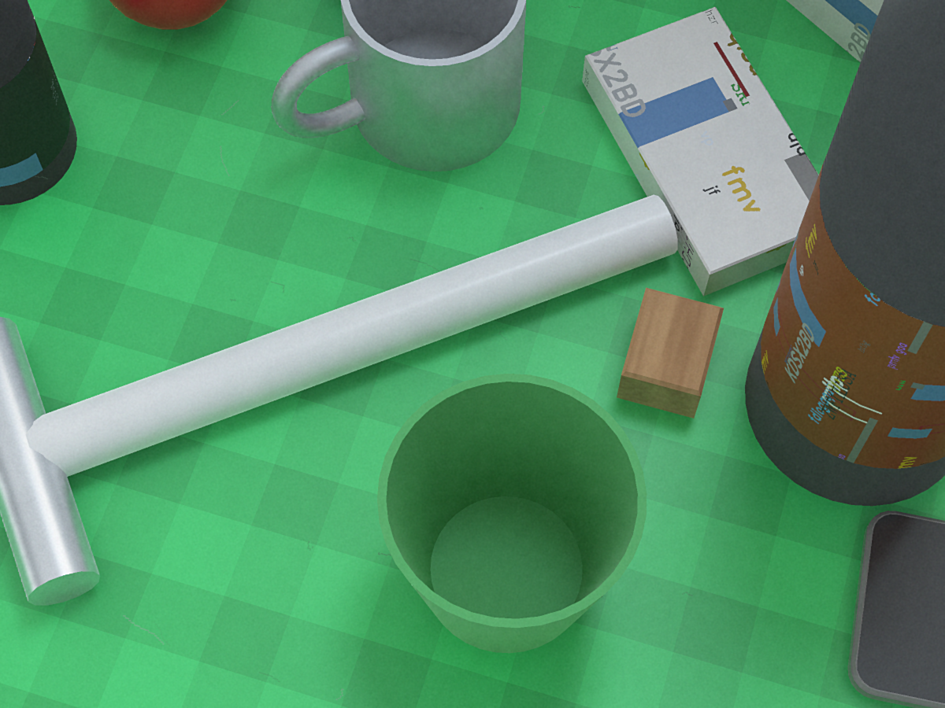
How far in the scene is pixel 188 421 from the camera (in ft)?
2.138

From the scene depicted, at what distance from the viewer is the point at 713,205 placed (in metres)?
0.689

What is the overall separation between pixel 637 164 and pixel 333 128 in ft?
0.410

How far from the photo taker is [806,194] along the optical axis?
27.21 inches

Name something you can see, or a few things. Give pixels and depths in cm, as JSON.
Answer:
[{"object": "block", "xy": [669, 352], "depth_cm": 65.7}, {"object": "hammer", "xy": [272, 376], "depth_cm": 65.4}]

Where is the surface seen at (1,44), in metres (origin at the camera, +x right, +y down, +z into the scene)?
(-0.172, -0.113, 0.631)

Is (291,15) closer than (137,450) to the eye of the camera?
No

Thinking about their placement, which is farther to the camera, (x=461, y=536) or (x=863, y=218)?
(x=461, y=536)

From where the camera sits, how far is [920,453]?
610 mm

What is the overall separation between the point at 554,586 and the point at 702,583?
0.055m

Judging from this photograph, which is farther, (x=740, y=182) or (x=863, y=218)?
(x=740, y=182)

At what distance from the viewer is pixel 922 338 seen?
527 mm

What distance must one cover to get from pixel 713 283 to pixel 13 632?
29.9cm

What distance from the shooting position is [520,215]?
0.710 metres

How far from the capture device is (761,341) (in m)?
0.640

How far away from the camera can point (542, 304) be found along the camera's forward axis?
27.27 inches

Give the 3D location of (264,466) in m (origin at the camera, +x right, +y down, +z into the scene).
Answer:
(-0.080, 0.043, 0.663)

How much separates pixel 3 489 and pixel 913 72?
36.2cm
